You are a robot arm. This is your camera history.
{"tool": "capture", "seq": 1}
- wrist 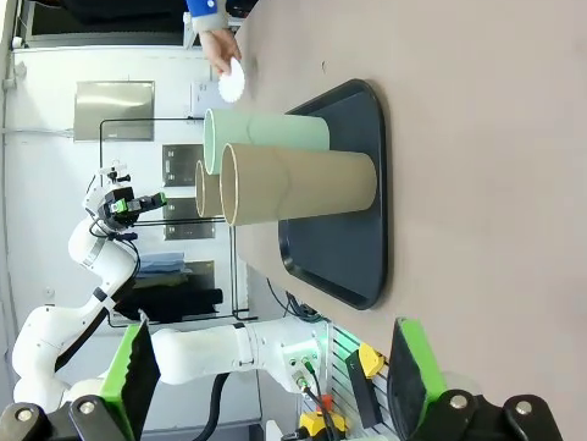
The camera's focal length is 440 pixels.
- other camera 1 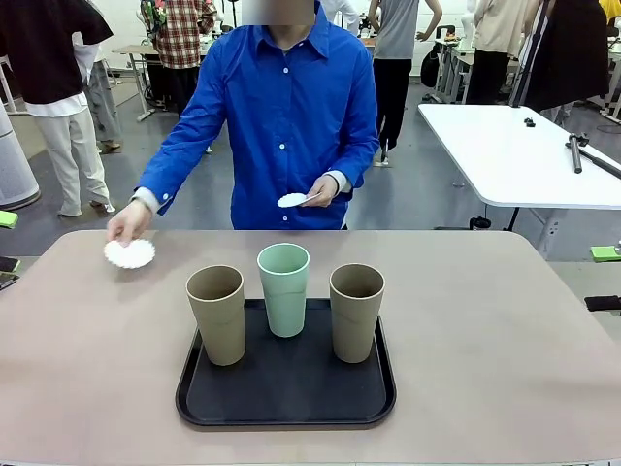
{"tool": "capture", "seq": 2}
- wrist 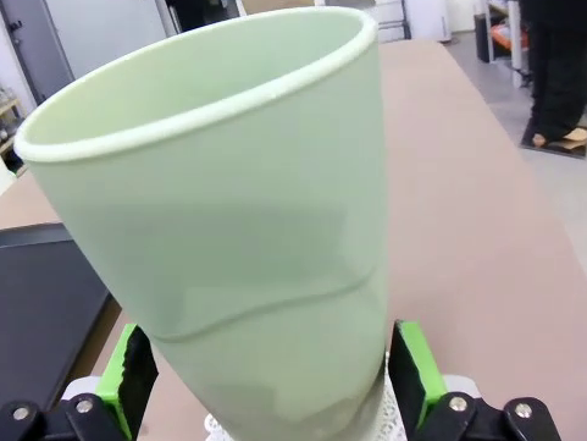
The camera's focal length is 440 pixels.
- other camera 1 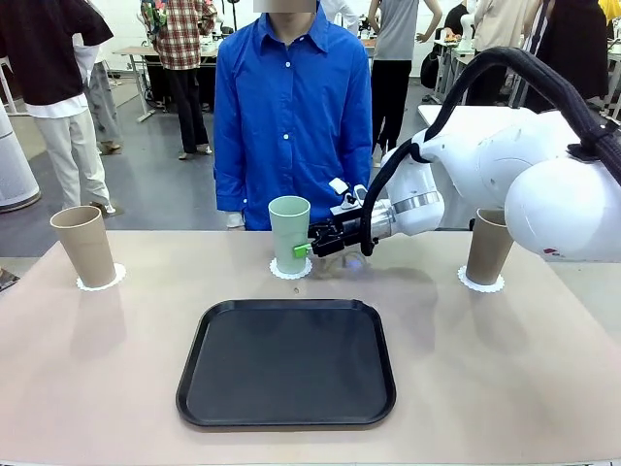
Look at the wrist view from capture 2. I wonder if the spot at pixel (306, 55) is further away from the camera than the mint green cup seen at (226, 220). Yes
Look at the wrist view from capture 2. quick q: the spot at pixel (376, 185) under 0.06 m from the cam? No
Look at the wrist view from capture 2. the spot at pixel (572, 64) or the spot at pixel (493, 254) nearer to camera spot at pixel (493, 254)
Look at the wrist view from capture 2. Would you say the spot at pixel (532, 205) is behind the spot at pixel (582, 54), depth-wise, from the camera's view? No
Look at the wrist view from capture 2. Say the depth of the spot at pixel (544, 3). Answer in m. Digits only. 1.467
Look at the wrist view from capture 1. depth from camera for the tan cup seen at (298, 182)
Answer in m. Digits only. 0.435
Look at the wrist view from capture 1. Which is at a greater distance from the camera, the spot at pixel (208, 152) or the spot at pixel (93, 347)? spot at pixel (93, 347)
